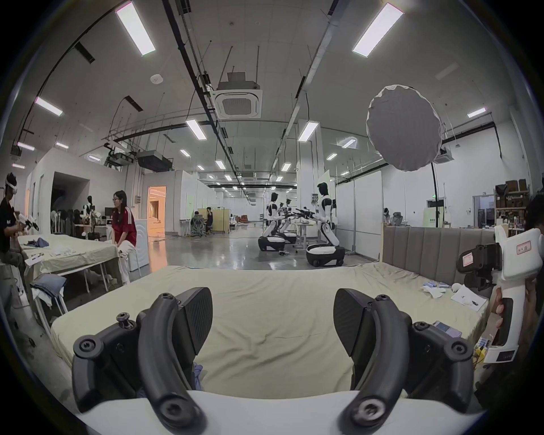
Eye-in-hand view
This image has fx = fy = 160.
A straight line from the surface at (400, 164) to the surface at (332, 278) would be 1.29m long.
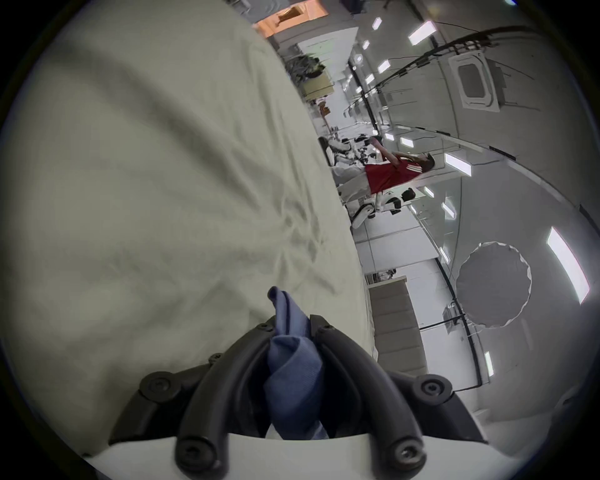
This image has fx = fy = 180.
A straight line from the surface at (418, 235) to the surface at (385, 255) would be 0.88m long.
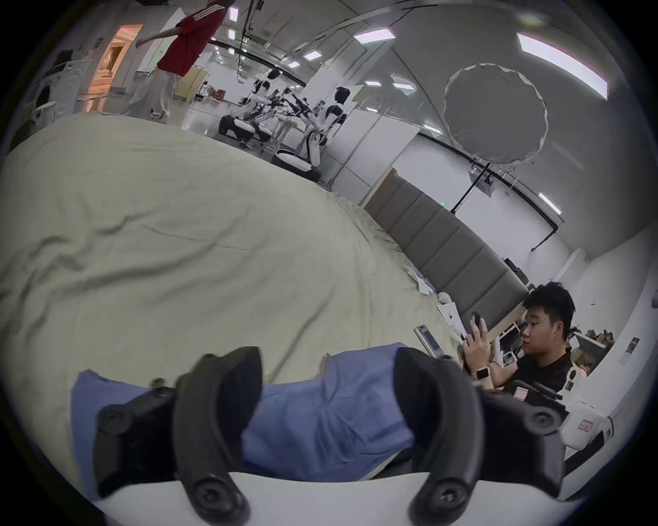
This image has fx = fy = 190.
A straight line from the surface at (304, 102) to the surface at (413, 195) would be 1.79m long.
